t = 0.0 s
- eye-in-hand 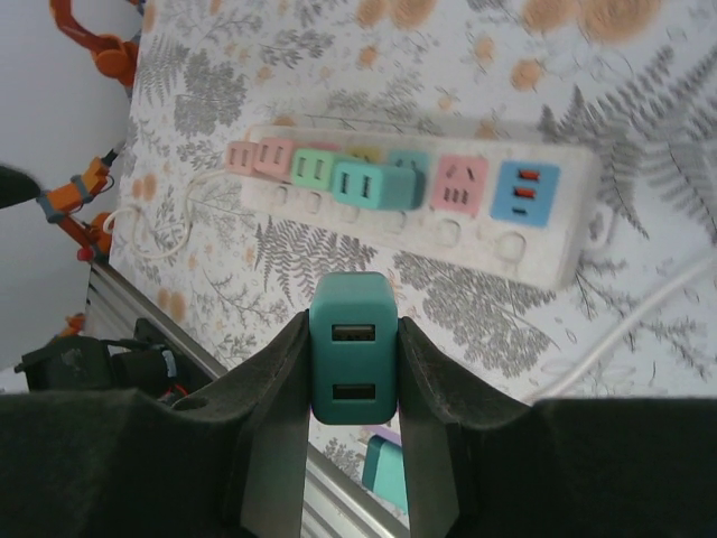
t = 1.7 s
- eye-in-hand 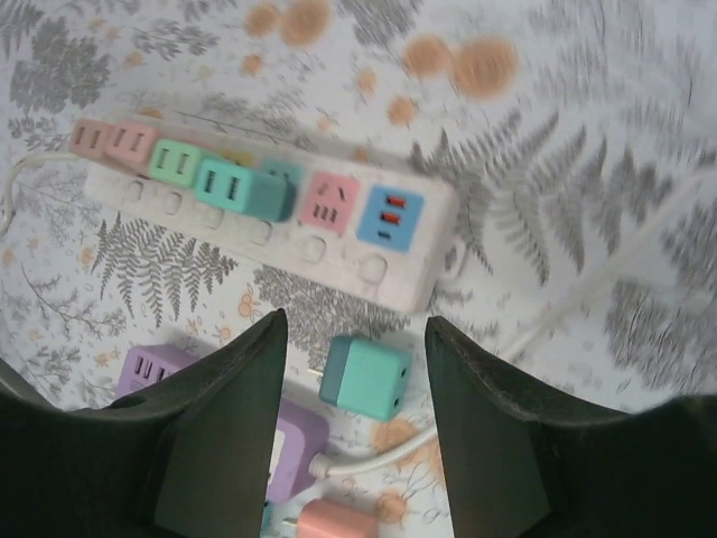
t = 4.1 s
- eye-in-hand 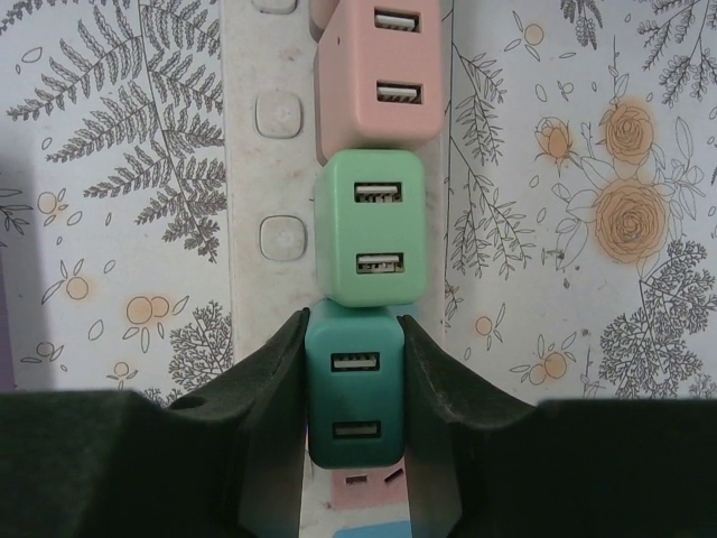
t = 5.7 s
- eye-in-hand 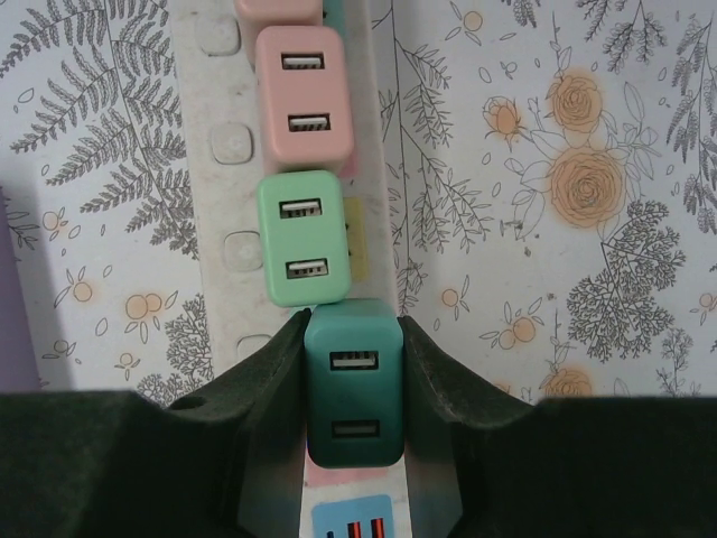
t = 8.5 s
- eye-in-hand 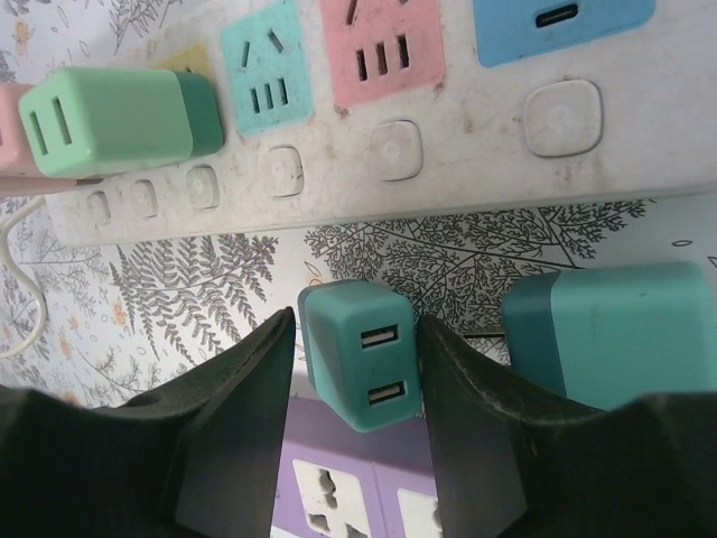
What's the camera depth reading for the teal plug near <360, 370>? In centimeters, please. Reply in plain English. I'd estimate 12.7 centimetres.
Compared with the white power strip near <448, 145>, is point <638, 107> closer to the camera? Yep
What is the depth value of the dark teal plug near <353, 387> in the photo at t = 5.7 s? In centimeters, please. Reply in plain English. That's 11.3 centimetres.
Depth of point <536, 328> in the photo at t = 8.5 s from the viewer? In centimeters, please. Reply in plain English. It's about 11.2 centimetres away.
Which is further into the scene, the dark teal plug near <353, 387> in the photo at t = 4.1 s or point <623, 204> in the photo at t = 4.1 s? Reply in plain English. I think point <623, 204> in the photo at t = 4.1 s.
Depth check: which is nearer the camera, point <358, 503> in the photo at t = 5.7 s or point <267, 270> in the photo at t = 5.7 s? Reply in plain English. point <267, 270> in the photo at t = 5.7 s
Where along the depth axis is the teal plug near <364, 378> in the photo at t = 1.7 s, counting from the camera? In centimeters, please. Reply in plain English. I'd say 25.2 centimetres.
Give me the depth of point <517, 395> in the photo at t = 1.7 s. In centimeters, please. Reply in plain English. Maybe 8.0 centimetres.
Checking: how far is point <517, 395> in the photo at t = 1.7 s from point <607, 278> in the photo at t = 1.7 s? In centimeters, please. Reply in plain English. Somewhere around 18.9 centimetres.
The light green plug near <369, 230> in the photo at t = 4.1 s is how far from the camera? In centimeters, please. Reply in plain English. It's roughly 11.1 centimetres from the lens.
